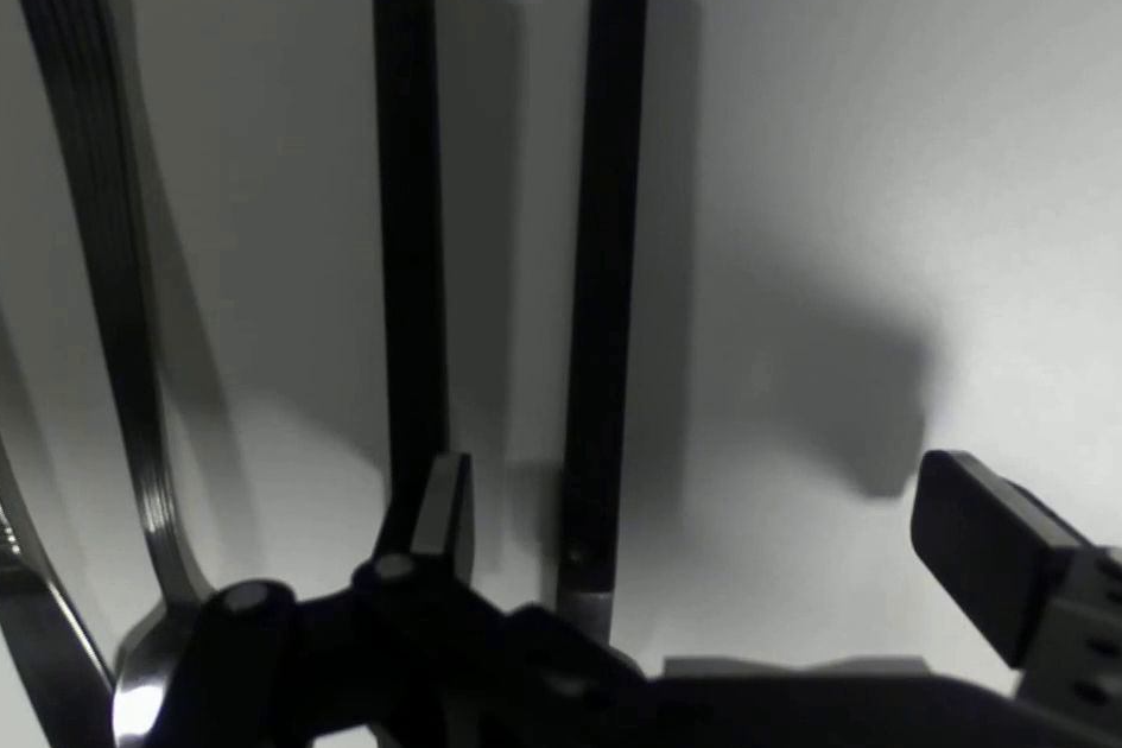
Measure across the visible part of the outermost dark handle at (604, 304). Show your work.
Real span: about 1.1 cm
Opposite edges: (573, 302), (631, 306)
Span in pixels = sqrt((631 - 573)^2 + (306 - 302)^2) = 58 px
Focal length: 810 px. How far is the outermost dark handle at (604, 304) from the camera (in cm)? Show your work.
Depth = focal length * real span / span in pixels = 810 * 1.1 / 58 = 15.4 cm
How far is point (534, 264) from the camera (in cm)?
14.9
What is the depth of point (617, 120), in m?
0.14
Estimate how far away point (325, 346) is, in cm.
15.6
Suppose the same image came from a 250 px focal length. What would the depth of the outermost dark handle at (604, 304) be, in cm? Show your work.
Depth = focal length * real span / span in pixels = 250 * 1.1 / 58 = 4.7 cm
